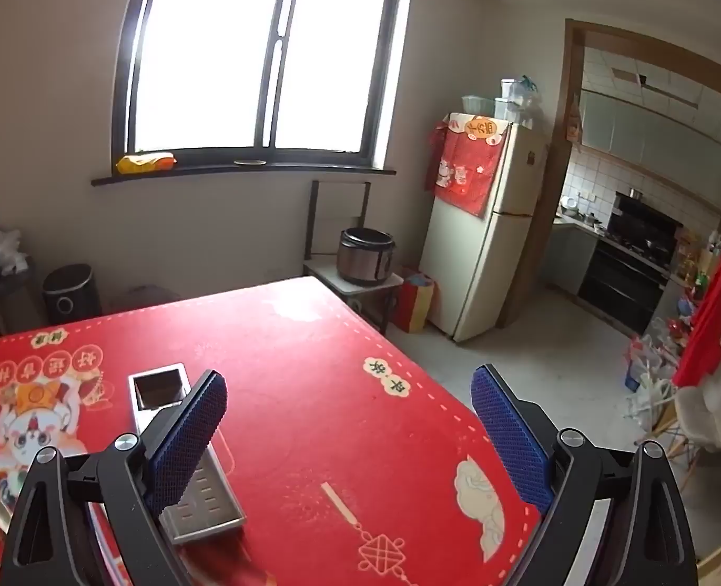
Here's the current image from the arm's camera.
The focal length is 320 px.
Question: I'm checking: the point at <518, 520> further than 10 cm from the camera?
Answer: Yes

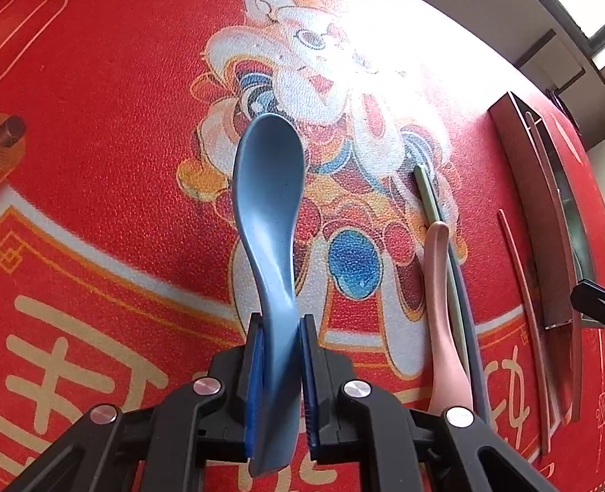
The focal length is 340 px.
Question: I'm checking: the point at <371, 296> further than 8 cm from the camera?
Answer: Yes

